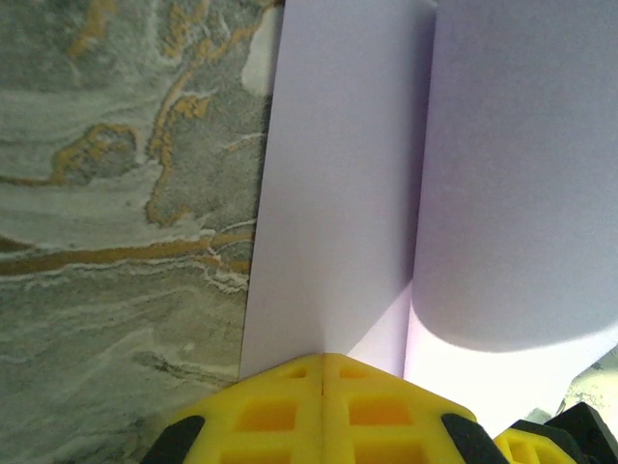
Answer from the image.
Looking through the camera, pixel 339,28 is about 2.4 in away.
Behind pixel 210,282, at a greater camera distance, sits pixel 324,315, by 0.8 in.
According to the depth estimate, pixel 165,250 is 2.2 in from the camera.
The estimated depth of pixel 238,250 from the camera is 2.6 in.
